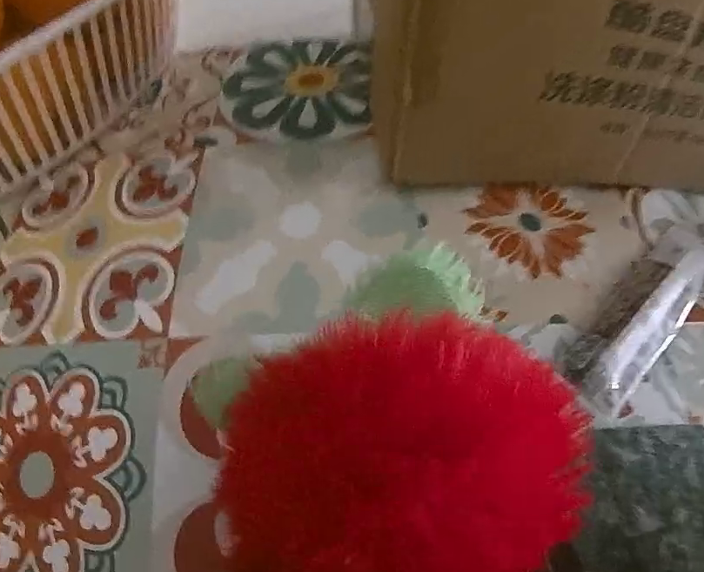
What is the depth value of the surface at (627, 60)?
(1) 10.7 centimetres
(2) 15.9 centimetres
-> 2
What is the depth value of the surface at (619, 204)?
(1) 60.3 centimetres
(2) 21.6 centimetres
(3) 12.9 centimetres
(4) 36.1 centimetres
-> 2
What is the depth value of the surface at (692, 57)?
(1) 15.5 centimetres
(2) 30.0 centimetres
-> 1
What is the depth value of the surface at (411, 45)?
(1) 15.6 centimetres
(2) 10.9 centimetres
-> 1
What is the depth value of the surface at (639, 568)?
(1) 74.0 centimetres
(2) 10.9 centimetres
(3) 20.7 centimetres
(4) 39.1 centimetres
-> 2
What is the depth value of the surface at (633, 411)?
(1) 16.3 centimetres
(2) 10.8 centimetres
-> 1
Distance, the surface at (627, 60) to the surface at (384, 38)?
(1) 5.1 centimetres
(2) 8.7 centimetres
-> 2
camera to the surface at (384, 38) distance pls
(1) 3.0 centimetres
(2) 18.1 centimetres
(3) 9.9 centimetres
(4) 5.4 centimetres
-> 2
